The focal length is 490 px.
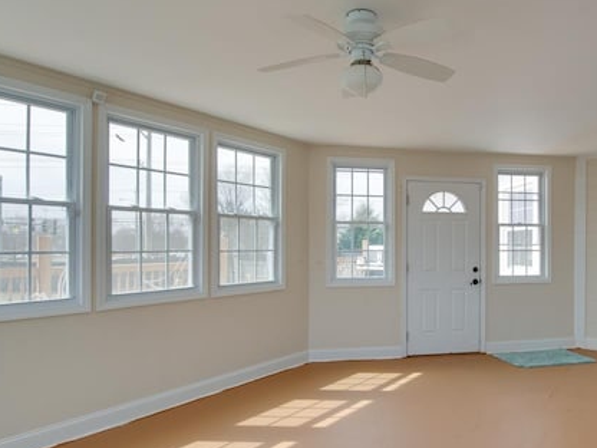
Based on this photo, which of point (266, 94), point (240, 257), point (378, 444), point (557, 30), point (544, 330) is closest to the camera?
point (557, 30)

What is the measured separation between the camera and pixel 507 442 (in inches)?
121

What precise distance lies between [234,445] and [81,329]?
52.9 inches

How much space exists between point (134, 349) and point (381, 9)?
298cm

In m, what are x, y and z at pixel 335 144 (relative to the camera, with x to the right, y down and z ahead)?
(0.43, -0.89, 5.57)

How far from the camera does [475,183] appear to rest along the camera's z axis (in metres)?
5.81

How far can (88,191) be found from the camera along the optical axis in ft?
12.1

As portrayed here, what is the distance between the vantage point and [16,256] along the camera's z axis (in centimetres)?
335

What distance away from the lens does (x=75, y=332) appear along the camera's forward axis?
11.6ft

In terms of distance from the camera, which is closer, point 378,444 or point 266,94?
point 378,444

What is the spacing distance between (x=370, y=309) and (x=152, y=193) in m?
2.74

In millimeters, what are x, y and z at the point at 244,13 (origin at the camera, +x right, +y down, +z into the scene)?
(-253, -1034, 2551)

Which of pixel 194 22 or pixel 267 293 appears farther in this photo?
pixel 267 293

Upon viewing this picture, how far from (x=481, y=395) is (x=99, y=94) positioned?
3873mm

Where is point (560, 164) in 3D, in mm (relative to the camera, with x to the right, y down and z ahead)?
(3323, -762, 5919)

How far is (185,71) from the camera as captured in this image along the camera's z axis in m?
3.42

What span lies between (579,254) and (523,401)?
279 cm

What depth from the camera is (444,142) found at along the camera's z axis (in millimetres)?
5277

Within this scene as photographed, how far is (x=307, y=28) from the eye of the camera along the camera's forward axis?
2.18 meters

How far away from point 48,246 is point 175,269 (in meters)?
1.03

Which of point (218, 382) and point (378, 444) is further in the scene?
point (218, 382)

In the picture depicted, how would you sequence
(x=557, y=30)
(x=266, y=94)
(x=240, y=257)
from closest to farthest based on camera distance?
(x=557, y=30)
(x=266, y=94)
(x=240, y=257)

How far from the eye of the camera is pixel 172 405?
161 inches
